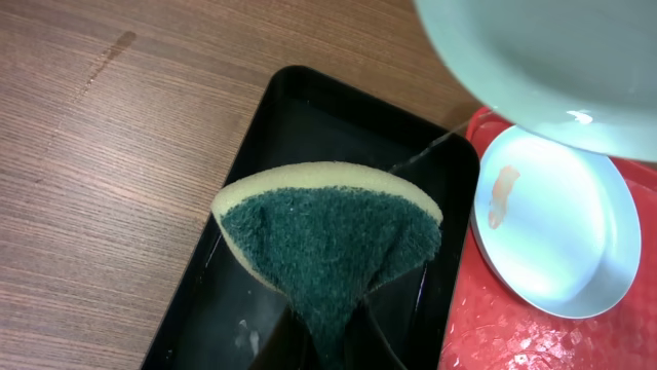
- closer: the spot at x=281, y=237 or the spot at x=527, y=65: The spot at x=281, y=237.
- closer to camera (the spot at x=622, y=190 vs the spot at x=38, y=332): The spot at x=38, y=332.
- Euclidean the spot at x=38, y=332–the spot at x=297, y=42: 0.300 m.
